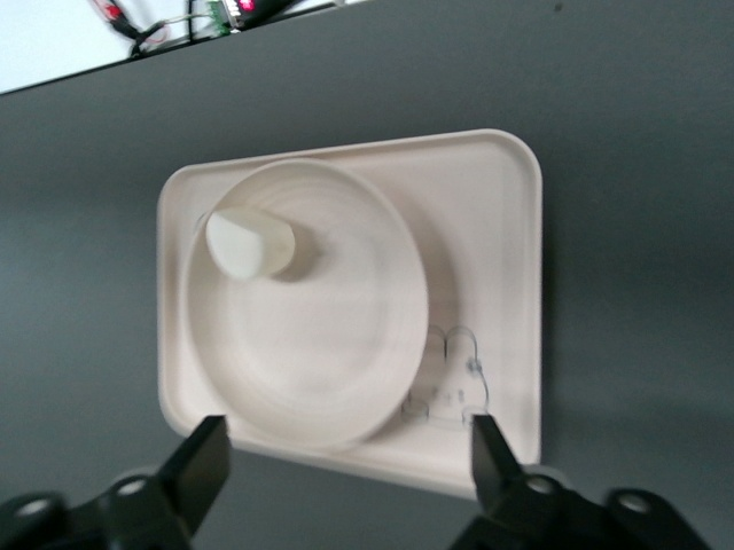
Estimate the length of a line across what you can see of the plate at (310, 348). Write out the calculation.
Real size ≈ 20.3 cm
Edge pixels: (306, 159), (306, 447)
Size in the image = 447 − 159 = 288 px
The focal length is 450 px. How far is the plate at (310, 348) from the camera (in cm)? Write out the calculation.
Depth = focal length × real size ÷ size in the image = 450 × 20.3 ÷ 288 = 31.7 cm
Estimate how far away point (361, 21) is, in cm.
30.7
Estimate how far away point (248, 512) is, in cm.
35.6
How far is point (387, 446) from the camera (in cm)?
30.3
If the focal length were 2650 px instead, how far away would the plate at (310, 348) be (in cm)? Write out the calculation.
Depth = focal length × real size ÷ size in the image = 2650 × 20.3 ÷ 288 = 186.8 cm
